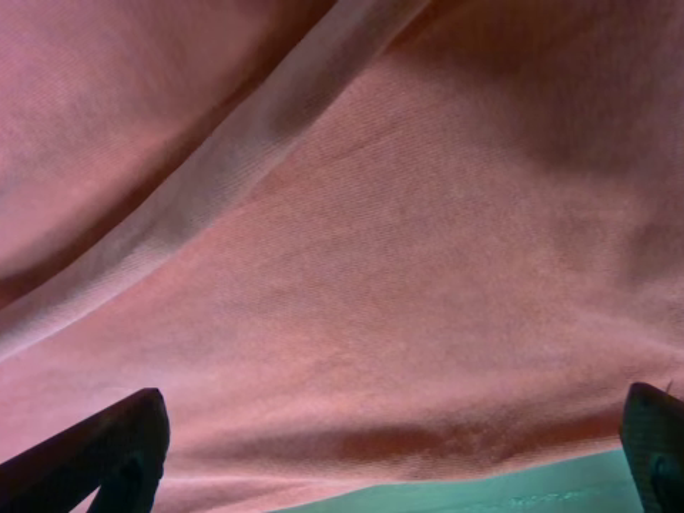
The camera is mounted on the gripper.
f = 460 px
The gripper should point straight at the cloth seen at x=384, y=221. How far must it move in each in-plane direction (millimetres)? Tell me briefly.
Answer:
Just 2 mm left and 26 mm up.
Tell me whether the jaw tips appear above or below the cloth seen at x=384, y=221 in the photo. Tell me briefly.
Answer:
The jaw tips appear below the cloth seen at x=384, y=221 in the photo.
